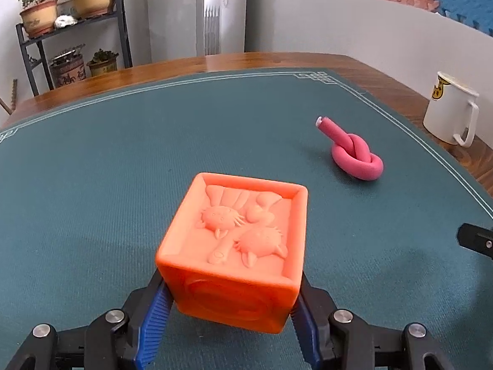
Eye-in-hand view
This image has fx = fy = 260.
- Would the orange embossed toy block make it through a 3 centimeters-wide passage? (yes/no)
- No.
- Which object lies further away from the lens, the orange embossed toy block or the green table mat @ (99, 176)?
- The green table mat.
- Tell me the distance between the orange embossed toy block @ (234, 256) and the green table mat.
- Around 20.6 centimeters.
